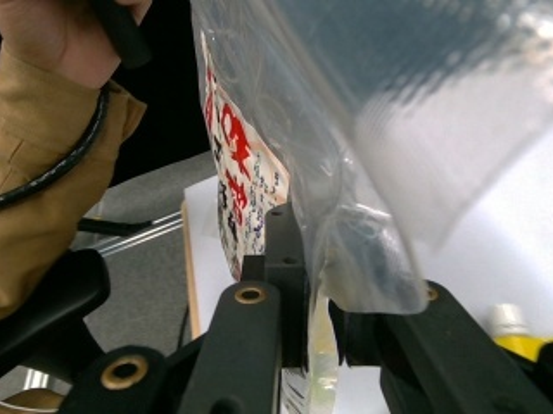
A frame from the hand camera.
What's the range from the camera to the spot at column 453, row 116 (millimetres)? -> 310
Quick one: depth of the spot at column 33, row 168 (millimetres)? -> 304
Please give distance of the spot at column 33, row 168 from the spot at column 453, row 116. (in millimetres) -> 347
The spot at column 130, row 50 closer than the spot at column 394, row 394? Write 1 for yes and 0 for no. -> 0
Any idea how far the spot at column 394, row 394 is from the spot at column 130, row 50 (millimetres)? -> 286
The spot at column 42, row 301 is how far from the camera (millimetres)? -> 393
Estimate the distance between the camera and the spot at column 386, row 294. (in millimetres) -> 71
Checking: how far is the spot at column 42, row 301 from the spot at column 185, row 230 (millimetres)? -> 163
